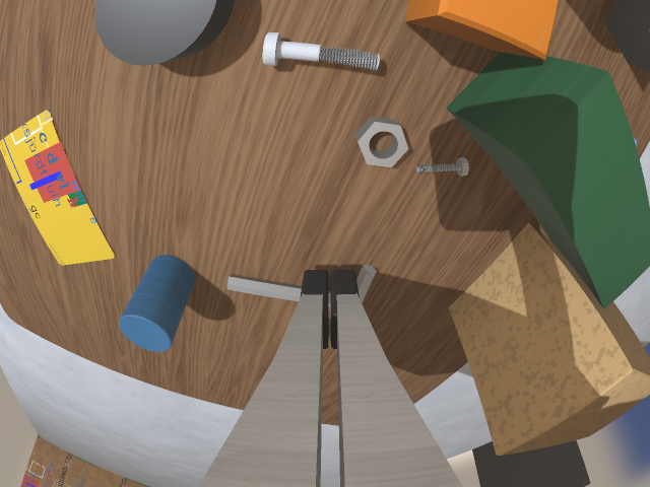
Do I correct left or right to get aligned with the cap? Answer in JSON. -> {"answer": "left"}
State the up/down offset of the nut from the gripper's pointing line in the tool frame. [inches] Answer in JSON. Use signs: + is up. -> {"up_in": 2.4}
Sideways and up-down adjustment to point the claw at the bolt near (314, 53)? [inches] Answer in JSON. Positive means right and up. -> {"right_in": -0.2, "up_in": 3.7}
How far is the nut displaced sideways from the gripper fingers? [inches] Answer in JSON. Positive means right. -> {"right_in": 0.9}
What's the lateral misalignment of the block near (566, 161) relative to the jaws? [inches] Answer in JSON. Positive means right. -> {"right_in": 2.3}
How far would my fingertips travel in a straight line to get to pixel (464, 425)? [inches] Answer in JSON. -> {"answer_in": 12.4}
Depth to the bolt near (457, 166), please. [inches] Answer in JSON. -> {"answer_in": 4.4}
